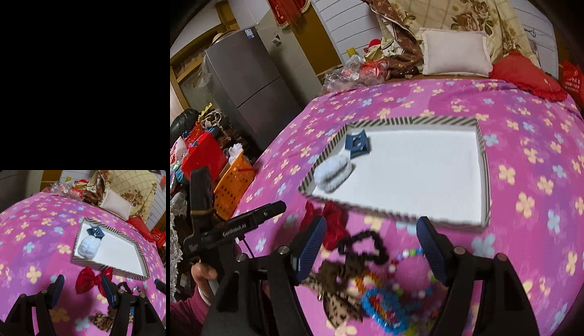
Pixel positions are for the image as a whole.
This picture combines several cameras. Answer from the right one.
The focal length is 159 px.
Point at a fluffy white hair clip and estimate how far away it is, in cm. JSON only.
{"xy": [333, 172], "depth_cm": 30.1}
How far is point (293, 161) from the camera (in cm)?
47.4
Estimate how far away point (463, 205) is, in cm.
19.9
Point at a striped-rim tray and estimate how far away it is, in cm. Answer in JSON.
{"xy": [483, 165], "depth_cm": 20.1}
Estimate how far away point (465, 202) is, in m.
0.200
